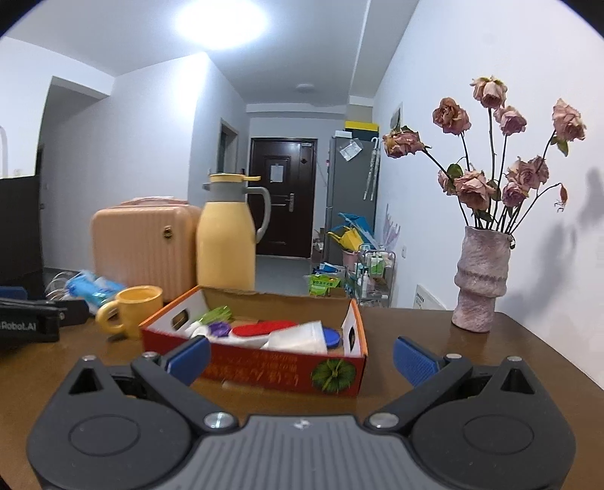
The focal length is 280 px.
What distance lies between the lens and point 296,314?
1.869 ft

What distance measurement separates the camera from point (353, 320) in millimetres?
480

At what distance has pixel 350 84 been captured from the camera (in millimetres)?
3152

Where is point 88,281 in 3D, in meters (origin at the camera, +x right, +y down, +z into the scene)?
(-0.500, 0.021, 0.517)

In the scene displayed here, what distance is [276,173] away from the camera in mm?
4573

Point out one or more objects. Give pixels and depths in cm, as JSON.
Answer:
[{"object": "orange-rimmed cardboard box", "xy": [264, 371], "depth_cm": 35.4}]

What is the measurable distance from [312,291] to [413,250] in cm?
141.8

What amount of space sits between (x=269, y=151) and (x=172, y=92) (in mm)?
2298

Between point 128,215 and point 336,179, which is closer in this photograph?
point 128,215

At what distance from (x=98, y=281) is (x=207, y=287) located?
267 mm

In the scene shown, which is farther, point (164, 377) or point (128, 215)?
point (128, 215)

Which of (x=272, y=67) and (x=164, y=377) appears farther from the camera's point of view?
(x=272, y=67)

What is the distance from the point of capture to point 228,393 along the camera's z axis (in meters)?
0.35

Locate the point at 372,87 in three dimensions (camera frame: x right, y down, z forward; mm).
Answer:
(870, -2310, 2873)

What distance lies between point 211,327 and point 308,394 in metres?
0.23

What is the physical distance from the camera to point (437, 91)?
3.927 feet

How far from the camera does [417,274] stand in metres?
1.61

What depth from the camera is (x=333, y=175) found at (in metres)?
2.99
